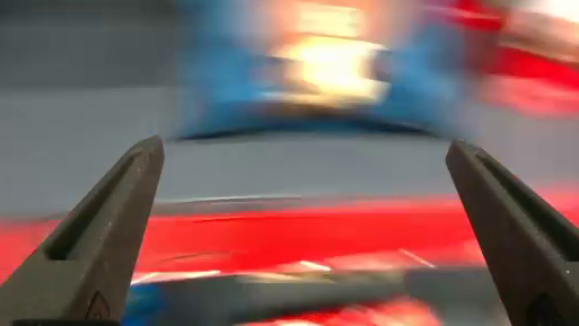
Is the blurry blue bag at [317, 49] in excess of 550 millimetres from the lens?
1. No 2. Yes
1
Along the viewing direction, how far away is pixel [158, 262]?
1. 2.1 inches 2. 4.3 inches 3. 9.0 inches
3
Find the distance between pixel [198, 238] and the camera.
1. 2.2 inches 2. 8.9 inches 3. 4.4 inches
2
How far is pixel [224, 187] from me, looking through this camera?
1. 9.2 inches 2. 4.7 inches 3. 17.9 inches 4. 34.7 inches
1
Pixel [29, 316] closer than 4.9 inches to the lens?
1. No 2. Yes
2
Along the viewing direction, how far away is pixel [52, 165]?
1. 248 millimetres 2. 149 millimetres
1
